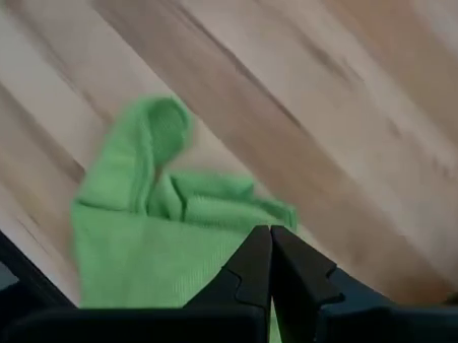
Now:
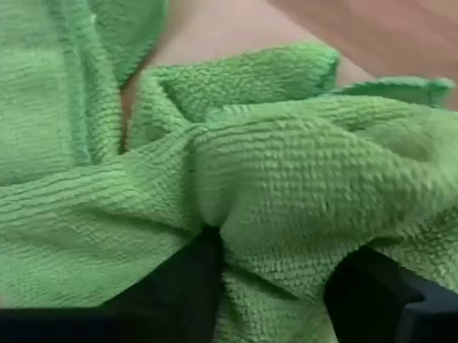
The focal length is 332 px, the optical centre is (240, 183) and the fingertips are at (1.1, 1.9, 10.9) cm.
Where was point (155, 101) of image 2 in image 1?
[170, 186]
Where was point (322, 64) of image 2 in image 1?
[243, 186]
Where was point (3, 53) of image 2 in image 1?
[111, 155]
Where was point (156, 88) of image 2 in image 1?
[169, 182]
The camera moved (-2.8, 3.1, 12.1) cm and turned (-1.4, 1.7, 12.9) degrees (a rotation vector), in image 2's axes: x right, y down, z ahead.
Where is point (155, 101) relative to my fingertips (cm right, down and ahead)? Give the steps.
Match in image 1: (170, 186)
Lens distortion: small
With the camera's turn undone = (170, 186) rotated by (1.4, -1.7, -12.9) degrees = (161, 195)
Shift in y = 195 − 101 = 94 px
Pixels from centre = 195 − 183 = 12 px
Depth = (focal length × move down − pixels from centre × move ahead) / shift = (332 × 3.1 − 12 × 12.1) / 94 = (1029.2 − 145.2) / 94 = 884 / 94 = 9.4 cm
Right of the camera = (x − centre x) × depth / focal length = (155 − 240) × 9.4 / 332 = -2.4 cm
Down from the camera = (y − centre y) × depth / focal length = (101 − 183) × 9.4 / 332 = -2.3 cm
From the fingertips = (right, down, depth) − fingertips = (-2.4, -2.3, 9.4) − (1.1, 1.9, 10.9) = (-3.5, -4.2, -1.5) cm
Between the fingers? no
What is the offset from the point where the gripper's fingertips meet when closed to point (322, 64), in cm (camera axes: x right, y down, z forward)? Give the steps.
Match in image 1: (243, 186)
Lens distortion: small
With the camera's turn undone = (243, 186) rotated by (1.4, -1.7, -12.9) degrees = (233, 178)
Shift in y = 178 − 64 = 114 px
Pixels from centre = 178 − 183 = -5 px
Depth = (focal length × move down − pixels from centre × move ahead) / shift = (332 × 3.1 − (-5) × 12.1) / 114 = (1029.2 − (-60.5)) / 114 = 1089.7 / 114 = 9.6 cm
Right of the camera = (x − centre x) × depth / focal length = (322 − 240) × 9.6 / 332 = 2.4 cm
Down from the camera = (y − centre y) × depth / focal length = (64 − 183) × 9.6 / 332 = -3.4 cm
From the fingertips = (right, down, depth) − fingertips = (2.4, -3.4, 9.6) − (1.1, 1.9, 10.9) = (1.3, -5.3, -1.3) cm
Between the fingers? no
